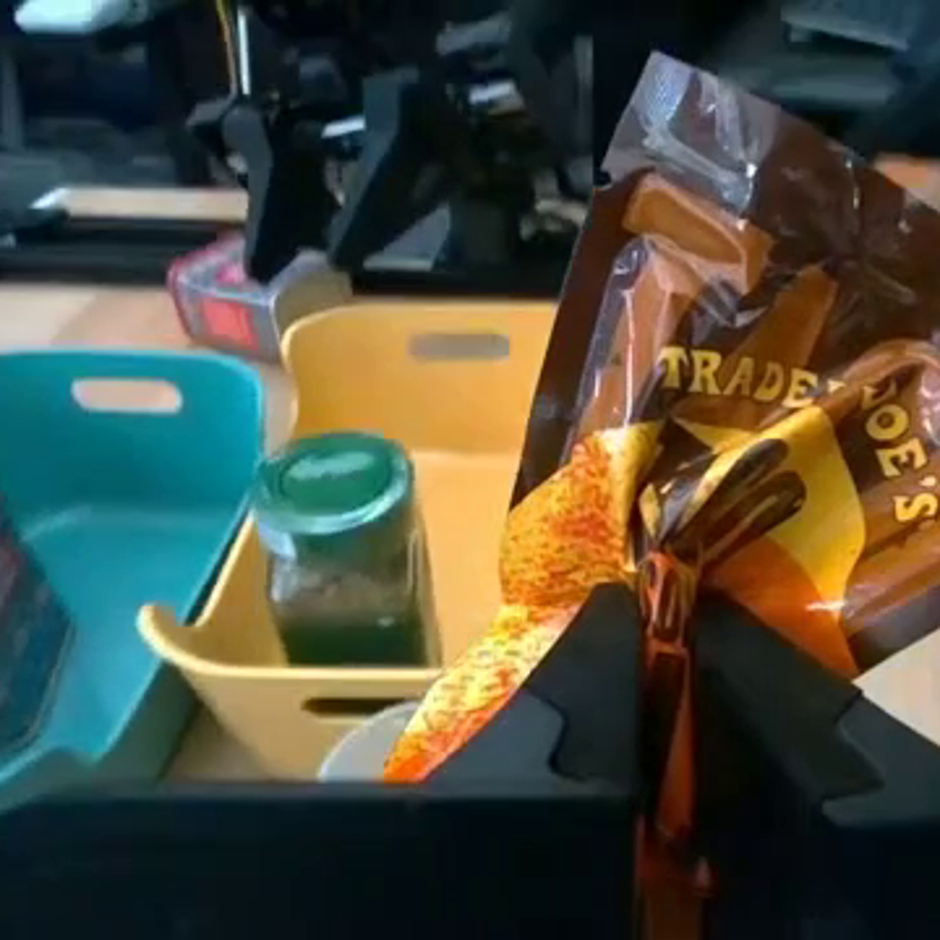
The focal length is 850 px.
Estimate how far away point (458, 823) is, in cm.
3.4
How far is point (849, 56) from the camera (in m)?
0.83
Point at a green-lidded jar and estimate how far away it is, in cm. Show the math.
Pixel: (332, 505)
Edge pixels: (269, 566), (421, 541)
Size in pixels = √((421 − 269)² + (566 − 541)²) = 154 px
Actual size ≈ 4.2 cm
Depth = focal length × actual size ÷ size in pixels = 850 × 4.2 ÷ 154 = 23.2 cm
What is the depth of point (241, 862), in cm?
3.4
